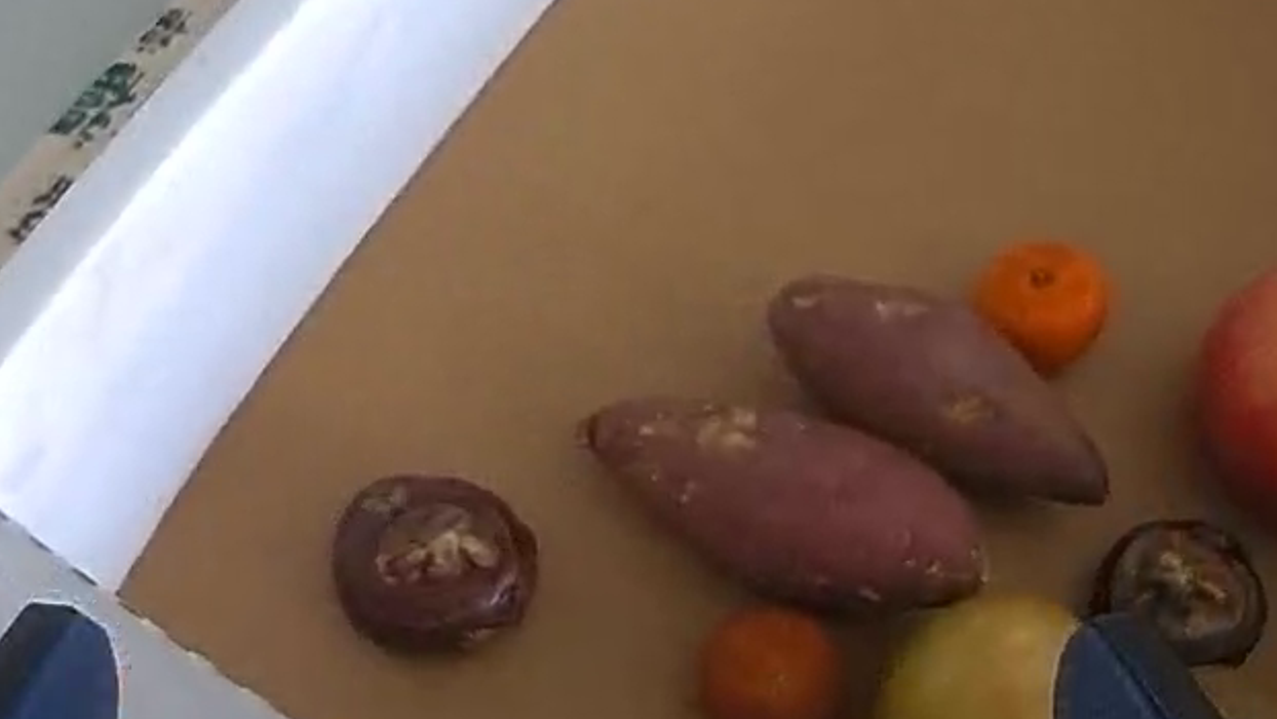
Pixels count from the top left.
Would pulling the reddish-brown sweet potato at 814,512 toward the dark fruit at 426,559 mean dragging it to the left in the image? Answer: Yes
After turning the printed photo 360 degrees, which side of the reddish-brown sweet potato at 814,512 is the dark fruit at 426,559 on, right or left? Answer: Left
